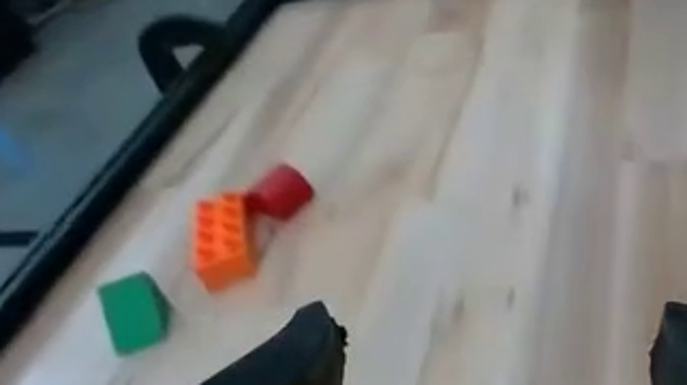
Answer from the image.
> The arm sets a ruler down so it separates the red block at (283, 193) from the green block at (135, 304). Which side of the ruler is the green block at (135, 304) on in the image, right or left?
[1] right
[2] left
2
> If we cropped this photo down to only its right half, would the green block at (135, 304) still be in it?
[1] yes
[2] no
2
